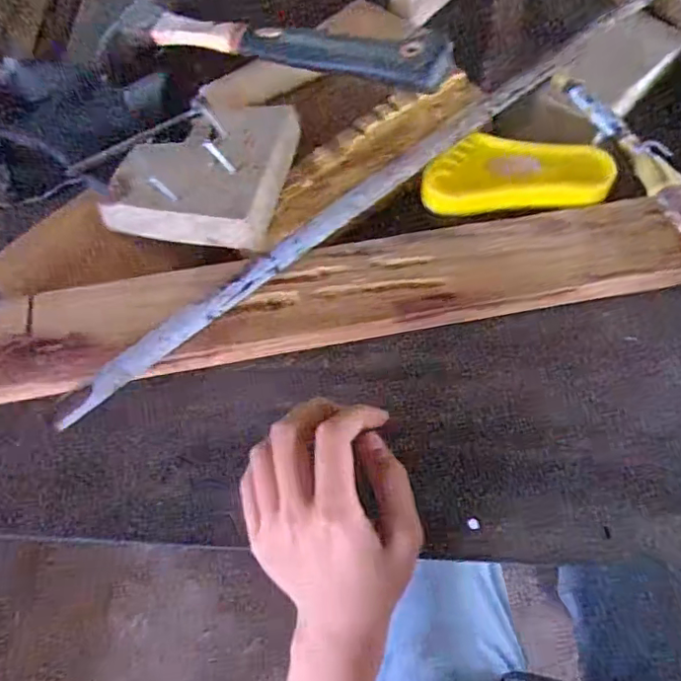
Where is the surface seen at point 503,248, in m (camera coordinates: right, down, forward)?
(0.106, -0.060, 0.357)

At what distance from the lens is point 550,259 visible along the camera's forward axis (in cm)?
35.8

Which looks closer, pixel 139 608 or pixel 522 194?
pixel 139 608

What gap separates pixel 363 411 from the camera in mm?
285

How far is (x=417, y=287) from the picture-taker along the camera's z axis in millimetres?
351

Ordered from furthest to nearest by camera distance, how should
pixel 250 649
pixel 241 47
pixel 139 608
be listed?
1. pixel 241 47
2. pixel 250 649
3. pixel 139 608

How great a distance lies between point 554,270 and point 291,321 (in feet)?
0.57

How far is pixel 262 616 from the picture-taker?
14.10 inches

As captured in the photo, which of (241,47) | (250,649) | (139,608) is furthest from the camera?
(241,47)

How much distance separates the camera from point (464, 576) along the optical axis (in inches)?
19.98

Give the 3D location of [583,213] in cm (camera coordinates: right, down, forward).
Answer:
(15.8, -8.2, 35.6)

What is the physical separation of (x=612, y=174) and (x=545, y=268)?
0.08 meters

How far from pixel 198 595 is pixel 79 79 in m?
0.38

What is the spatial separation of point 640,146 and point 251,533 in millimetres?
350

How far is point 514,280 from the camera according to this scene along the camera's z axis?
1.178 ft

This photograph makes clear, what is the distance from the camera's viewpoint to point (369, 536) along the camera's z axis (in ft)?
0.87

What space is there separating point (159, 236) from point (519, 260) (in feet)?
0.78

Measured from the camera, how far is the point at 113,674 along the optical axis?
287 mm

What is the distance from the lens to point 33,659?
257mm

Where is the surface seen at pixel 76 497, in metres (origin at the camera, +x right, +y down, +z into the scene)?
(-0.147, 0.088, 0.305)

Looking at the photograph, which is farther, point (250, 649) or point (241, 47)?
point (241, 47)

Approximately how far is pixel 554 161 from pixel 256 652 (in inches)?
14.77
